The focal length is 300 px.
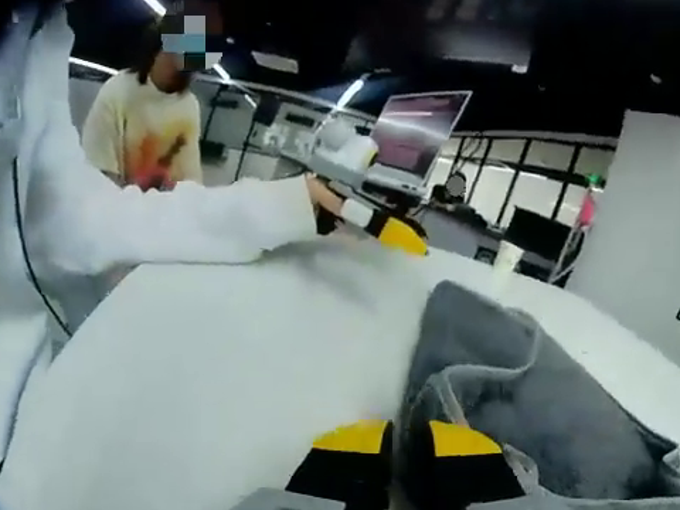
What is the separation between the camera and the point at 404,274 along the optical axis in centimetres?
46.2

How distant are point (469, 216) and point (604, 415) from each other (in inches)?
109.59

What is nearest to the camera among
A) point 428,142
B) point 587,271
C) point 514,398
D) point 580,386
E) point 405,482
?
point 405,482

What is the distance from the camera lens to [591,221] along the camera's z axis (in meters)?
2.033

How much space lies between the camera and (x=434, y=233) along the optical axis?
8.740 feet

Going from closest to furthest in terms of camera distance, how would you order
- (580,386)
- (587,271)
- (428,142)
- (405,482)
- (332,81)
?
(405,482) → (580,386) → (428,142) → (587,271) → (332,81)

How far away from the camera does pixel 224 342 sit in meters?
0.192

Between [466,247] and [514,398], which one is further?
[466,247]

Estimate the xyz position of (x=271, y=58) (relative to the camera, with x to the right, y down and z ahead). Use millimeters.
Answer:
(-1401, -3518, 4473)

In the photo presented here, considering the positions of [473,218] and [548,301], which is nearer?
[548,301]

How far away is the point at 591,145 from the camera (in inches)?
105.95

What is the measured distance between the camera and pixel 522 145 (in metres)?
4.009

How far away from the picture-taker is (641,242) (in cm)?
155.0

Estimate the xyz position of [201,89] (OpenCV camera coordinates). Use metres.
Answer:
(-3.012, -3.428, 5.081)

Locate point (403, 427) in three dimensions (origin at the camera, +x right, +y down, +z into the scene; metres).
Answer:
(0.034, 0.102, 0.154)

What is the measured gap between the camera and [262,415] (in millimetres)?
141

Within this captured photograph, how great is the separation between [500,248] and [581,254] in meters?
2.213

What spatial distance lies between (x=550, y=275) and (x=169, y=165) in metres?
2.967

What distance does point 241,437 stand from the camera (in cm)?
12.3

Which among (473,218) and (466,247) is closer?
(466,247)

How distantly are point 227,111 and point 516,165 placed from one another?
552.0cm

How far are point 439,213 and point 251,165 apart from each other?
249.3 centimetres

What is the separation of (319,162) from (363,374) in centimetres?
25.0
